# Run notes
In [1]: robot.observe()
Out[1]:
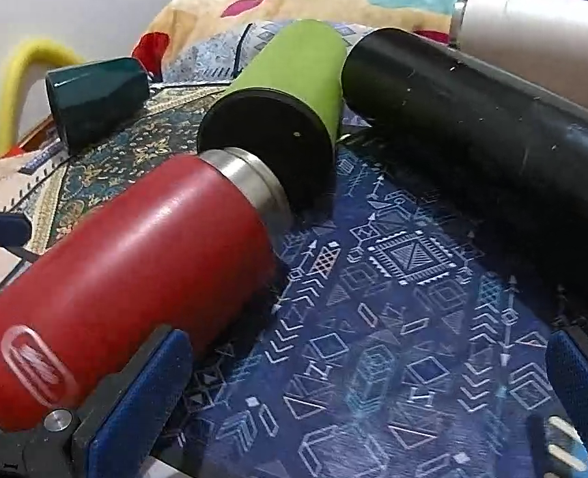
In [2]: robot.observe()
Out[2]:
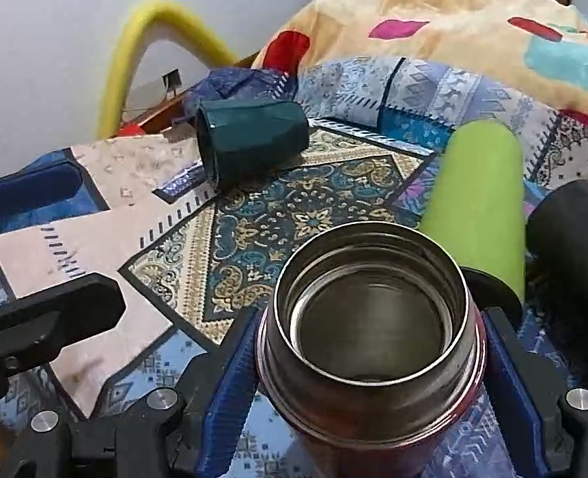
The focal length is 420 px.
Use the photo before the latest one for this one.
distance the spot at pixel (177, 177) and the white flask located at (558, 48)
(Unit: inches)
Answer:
8 inches
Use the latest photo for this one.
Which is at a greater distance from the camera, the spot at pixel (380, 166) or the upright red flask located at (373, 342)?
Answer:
The spot at pixel (380, 166)
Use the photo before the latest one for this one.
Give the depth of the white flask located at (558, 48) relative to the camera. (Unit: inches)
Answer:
8 inches
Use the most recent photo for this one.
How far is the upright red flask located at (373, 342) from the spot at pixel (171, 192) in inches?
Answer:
11 inches
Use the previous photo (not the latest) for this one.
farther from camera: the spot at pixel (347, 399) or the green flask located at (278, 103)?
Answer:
The green flask located at (278, 103)
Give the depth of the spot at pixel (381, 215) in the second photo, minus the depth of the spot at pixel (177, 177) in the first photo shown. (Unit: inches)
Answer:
7 inches
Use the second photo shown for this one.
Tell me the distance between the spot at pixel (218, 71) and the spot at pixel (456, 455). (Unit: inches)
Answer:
30 inches
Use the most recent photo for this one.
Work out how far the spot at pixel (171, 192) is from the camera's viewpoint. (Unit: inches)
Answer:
14 inches
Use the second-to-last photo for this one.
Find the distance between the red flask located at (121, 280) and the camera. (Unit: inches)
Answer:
5 inches
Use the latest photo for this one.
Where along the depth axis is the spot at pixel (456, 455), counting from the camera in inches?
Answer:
7 inches
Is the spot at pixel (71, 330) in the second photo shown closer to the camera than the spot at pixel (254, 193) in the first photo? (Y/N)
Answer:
Y
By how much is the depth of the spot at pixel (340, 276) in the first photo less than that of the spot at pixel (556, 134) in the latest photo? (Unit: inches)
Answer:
10 inches
